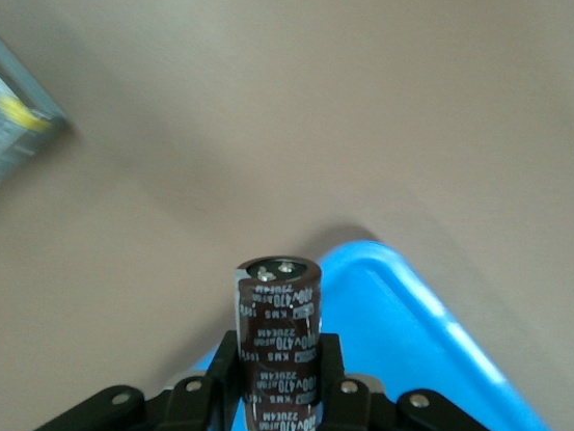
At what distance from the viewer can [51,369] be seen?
339 millimetres

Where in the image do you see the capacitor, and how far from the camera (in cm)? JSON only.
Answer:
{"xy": [278, 348], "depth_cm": 13.4}

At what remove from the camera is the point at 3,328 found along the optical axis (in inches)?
13.21

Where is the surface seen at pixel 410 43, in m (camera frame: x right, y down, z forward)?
(0.094, -0.131, 0.300)

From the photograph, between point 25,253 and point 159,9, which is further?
point 25,253

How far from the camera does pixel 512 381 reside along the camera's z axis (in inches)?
12.93

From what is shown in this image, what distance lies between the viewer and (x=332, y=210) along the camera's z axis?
0.316 meters

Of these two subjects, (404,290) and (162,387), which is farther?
(162,387)

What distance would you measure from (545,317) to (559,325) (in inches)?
0.59

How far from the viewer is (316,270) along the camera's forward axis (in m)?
0.141

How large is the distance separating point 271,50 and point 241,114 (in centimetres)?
5.3

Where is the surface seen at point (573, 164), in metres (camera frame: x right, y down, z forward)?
(0.227, -0.040, 0.306)

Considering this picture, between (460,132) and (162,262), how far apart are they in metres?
0.256

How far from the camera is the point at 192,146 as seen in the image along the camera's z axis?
314 mm

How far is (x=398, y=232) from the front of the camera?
317 mm

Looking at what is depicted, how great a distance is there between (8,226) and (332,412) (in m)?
0.323

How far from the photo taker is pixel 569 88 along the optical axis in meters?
0.300
